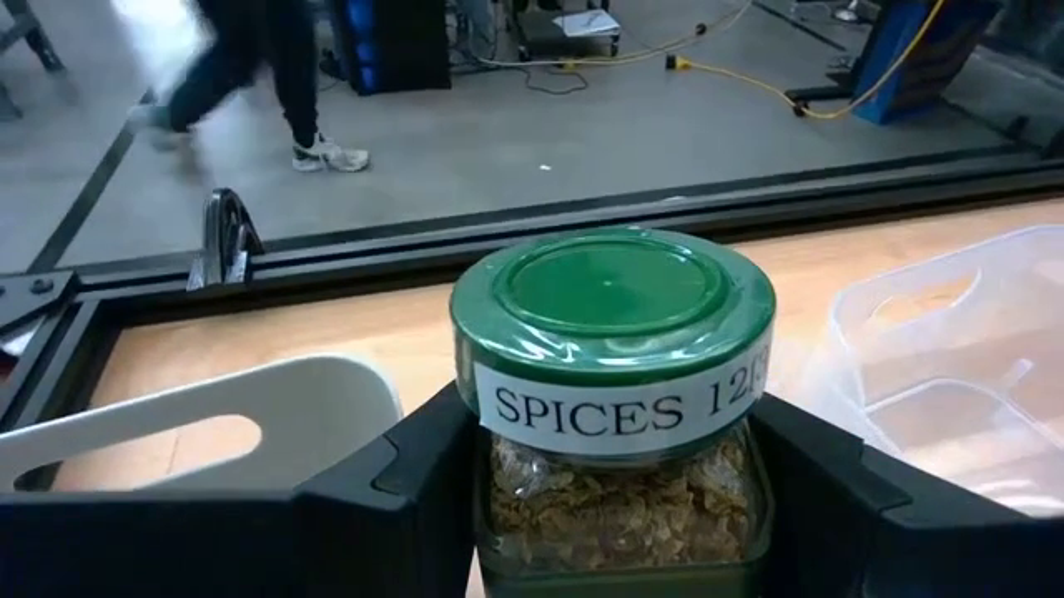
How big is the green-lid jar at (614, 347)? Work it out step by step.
Physical size ≈ 4.1 cm
Opposite edges: (458, 347), (768, 347)
Size in pixels = 768 − 458 = 310 px
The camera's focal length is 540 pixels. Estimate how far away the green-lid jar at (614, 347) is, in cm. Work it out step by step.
Distance = focal length × physical size / size in pixels = 540 × 4.1 / 310 = 7.1 cm
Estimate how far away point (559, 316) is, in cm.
7.3
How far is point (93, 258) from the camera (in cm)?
178.7
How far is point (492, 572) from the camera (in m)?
0.077
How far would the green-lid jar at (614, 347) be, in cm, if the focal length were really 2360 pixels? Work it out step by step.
Distance = focal length × physical size / size in pixels = 2360 × 4.1 / 310 = 31.2 cm
